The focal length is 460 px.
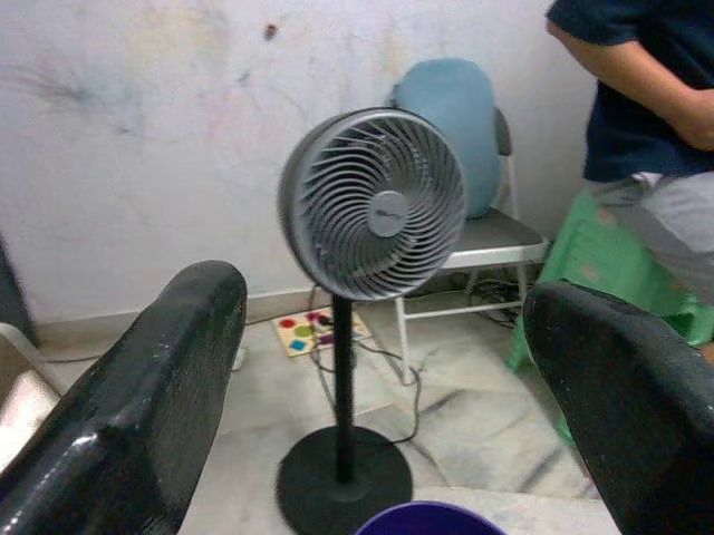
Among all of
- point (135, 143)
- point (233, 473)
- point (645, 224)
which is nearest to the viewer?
point (645, 224)

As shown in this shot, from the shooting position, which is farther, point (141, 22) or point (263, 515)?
point (141, 22)

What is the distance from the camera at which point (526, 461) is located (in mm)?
1020

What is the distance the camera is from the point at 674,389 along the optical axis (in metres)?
0.060

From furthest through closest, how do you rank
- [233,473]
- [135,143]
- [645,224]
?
[135,143], [233,473], [645,224]

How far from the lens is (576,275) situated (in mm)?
1064

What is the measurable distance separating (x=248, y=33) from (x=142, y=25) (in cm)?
24.1

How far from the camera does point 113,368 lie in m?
0.061

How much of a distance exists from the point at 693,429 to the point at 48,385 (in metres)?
0.374

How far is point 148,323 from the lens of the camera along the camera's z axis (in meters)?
0.070

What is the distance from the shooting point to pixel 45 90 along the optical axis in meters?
1.052

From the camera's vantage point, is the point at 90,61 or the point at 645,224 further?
the point at 90,61

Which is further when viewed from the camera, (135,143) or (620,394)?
(135,143)

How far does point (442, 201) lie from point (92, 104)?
0.941 m

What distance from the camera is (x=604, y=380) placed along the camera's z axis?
0.074 m

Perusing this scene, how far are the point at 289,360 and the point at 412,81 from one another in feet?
2.766

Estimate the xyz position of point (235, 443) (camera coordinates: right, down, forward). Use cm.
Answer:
(-28.2, 40.2, 104.0)

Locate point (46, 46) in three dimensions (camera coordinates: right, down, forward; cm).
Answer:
(-69.9, -49.9, 101.6)

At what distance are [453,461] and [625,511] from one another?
3.403 ft

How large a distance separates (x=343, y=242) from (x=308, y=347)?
0.806 m

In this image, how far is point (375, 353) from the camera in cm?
131.8

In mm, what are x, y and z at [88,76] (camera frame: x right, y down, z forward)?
(-636, -454, 1066)

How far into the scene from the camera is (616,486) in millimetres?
73
